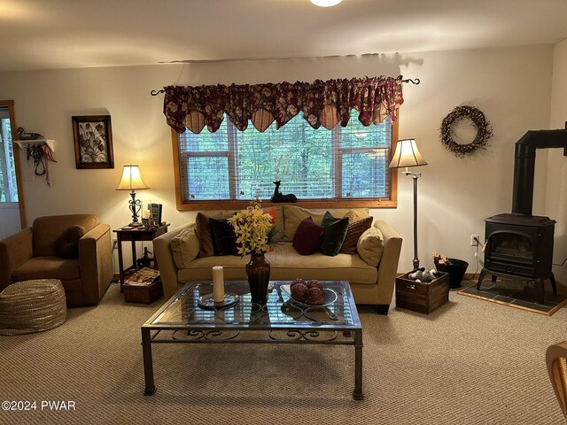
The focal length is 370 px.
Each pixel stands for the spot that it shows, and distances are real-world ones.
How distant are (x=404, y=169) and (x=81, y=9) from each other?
3.18m

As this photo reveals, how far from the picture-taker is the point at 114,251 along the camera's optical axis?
4.34 metres

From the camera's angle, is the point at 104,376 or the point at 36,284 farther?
the point at 36,284

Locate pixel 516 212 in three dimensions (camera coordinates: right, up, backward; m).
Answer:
(2.18, 0.00, -3.44)

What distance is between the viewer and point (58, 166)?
421 centimetres

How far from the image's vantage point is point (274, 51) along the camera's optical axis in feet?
12.0

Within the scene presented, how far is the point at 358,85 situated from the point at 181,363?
3.01 m

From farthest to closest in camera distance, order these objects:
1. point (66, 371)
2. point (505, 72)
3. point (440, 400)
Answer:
point (505, 72) → point (66, 371) → point (440, 400)

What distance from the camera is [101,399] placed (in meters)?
2.10

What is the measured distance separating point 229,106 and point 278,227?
1.37 metres

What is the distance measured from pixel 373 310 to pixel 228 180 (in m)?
2.09

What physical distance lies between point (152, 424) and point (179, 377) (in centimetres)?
41

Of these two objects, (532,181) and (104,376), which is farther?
(532,181)

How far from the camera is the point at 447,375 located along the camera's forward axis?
7.37 ft

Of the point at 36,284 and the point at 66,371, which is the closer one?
the point at 66,371

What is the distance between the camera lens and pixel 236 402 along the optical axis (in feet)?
6.69

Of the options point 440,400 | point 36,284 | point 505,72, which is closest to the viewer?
point 440,400

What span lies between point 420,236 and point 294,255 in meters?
1.55

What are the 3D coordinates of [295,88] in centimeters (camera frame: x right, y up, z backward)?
(12, 128, -381)

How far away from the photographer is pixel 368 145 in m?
4.00

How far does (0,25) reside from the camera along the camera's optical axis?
9.18 feet

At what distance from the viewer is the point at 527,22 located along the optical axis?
119 inches

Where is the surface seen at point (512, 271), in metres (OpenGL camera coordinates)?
(2.08, -0.53, -3.35)
